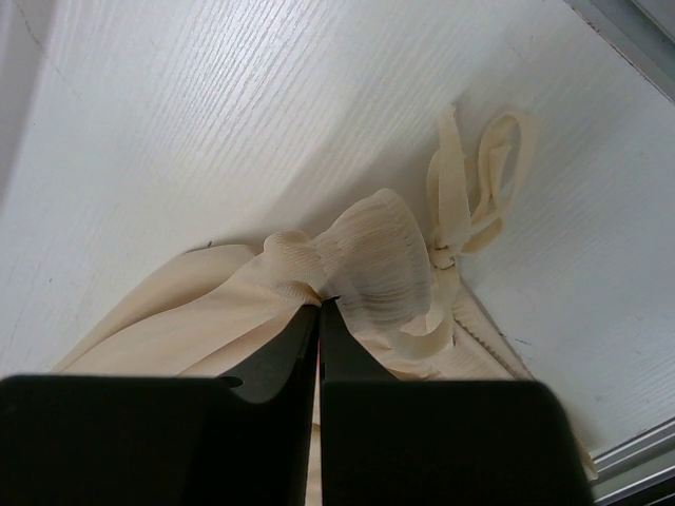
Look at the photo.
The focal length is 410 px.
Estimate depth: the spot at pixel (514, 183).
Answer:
About 0.200 m.
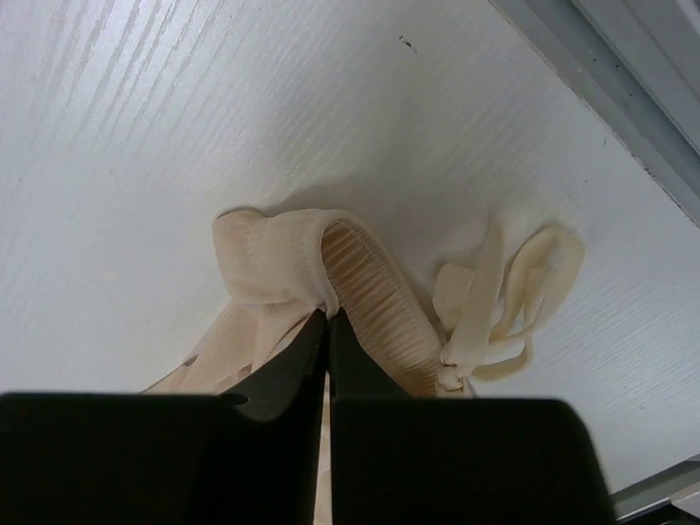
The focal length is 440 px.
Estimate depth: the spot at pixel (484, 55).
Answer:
About 0.132 m.
